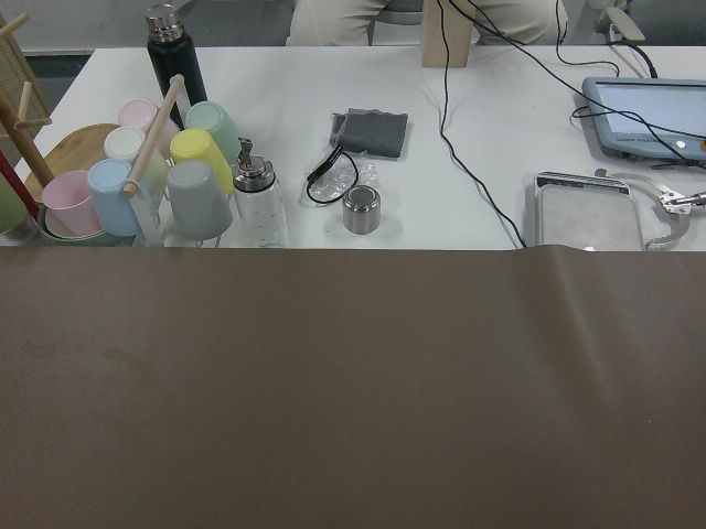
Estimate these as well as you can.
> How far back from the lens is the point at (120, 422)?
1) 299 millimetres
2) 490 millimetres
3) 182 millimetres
2
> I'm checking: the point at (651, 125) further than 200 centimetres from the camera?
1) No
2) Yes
1
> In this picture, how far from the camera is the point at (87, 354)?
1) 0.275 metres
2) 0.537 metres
2
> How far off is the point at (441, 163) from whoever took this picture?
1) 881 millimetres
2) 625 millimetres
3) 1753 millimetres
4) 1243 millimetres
1
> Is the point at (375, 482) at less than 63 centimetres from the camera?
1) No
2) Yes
2
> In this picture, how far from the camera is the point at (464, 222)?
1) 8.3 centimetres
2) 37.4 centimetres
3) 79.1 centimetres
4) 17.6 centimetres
3
